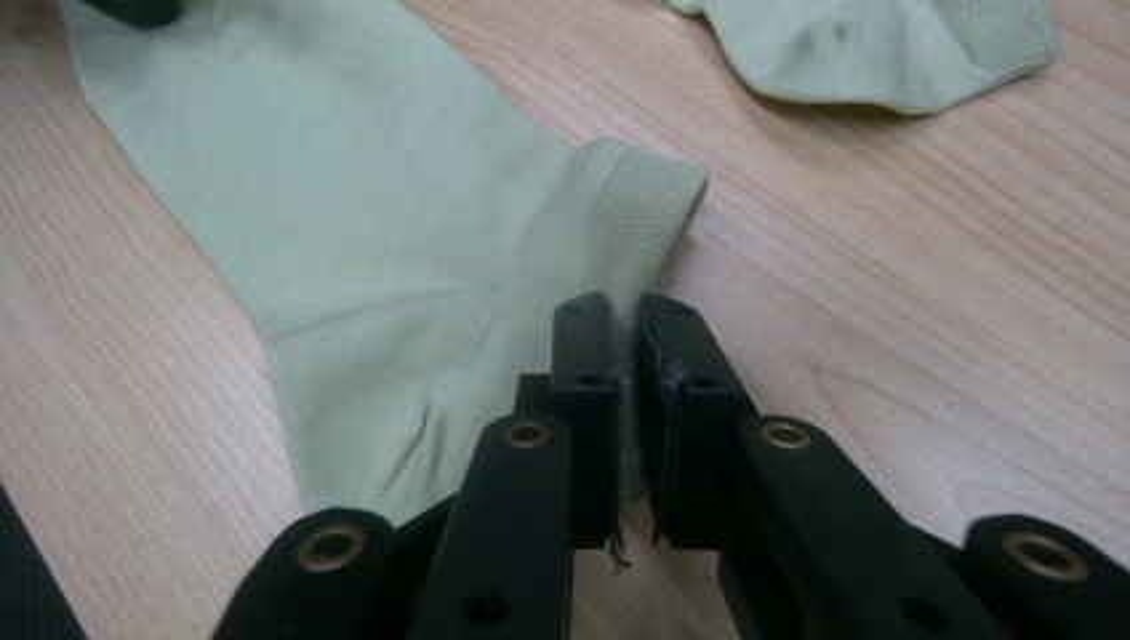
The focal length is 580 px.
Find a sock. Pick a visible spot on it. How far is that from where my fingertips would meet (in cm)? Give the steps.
Where the fingertips would meet: at (609, 353), depth ~ 11.2 cm
Sock: at (907, 57), depth ~ 13.6 cm
Ahead = object depth - fingertip depth = 13.6 - 11.2 = 2.4 cm
Right of the fingertips ~ 7.3 cm
Down from the fingertips ~ -6.9 cm
Total distance = sqrt(ahead**2 + right**2 + down**2) = sqrt(2.4**2 + 7.3**2 + (-6.9)**2) = 10.3 cm
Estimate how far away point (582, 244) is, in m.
0.100
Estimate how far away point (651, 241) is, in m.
0.098
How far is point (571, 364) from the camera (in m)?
0.081
